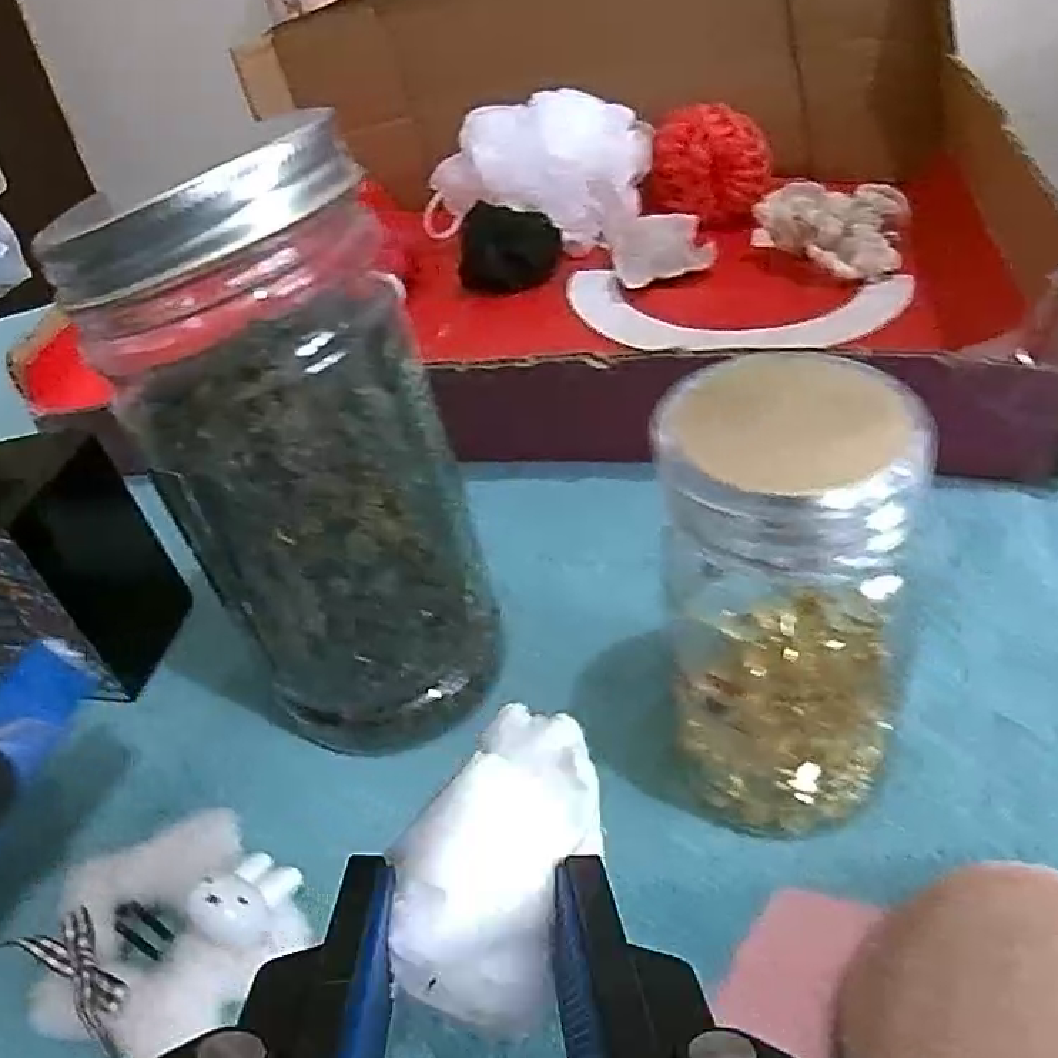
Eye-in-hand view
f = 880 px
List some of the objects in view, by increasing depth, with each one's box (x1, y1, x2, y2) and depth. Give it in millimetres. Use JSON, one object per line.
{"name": "glass jar", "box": [652, 352, 934, 834], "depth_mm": 106}
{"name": "glass jar", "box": [34, 111, 500, 753], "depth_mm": 128}
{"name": "red yarn ball", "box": [644, 103, 774, 228], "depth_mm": 325}
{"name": "black pom-pom", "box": [459, 202, 563, 294], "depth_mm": 326}

